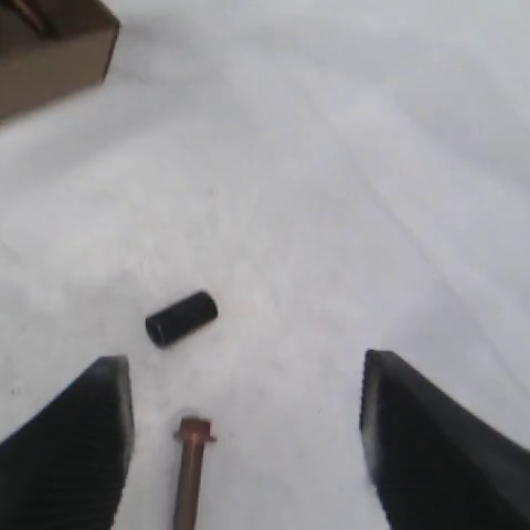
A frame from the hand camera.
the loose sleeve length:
4.3cm.
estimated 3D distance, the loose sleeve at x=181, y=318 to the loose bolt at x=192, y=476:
7.9cm.
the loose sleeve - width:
1.9cm.
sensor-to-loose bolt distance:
26.0cm.
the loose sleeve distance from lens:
29.6cm.
